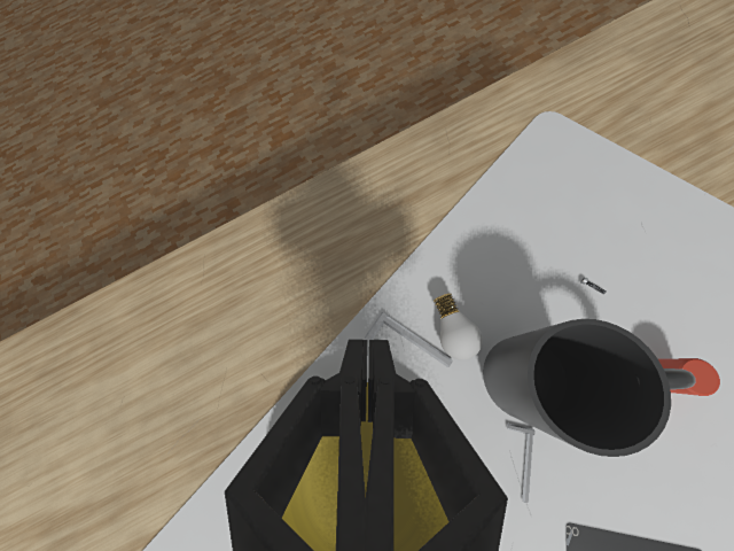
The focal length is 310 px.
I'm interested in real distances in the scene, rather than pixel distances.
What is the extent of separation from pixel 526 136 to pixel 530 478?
0.30m

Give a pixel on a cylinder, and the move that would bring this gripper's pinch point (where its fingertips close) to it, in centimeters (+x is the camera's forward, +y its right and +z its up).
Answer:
(701, 372), offset (2.9, 22.3, -1.7)

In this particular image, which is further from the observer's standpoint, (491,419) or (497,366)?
(491,419)

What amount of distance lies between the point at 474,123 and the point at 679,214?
0.654 ft

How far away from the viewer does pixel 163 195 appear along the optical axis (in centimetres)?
133.8

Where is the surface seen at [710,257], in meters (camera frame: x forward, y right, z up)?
(0.262, 0.285, 0.015)

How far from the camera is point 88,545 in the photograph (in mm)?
263

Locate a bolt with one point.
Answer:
(592,285)

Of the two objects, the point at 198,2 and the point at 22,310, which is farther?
the point at 198,2

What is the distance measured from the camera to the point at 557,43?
1297mm

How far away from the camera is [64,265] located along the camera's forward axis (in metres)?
1.30

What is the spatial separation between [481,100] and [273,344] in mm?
328

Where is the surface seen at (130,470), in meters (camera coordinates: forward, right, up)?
(0.276, -0.208, -0.171)

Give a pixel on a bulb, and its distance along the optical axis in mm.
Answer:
(457, 330), 241 mm

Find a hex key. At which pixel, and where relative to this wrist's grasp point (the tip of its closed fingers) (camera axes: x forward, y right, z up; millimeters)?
(408,336), offset (87, 35, -5)

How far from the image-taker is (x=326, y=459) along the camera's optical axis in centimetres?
25.3

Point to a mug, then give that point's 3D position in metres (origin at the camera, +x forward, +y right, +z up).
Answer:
(585, 386), at (0.220, 0.153, -0.077)

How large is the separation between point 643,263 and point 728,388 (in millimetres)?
106

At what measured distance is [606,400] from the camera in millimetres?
194

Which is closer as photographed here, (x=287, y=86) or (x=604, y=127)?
(x=604, y=127)

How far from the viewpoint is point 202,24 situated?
63.21 inches

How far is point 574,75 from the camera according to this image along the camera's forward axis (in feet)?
1.08
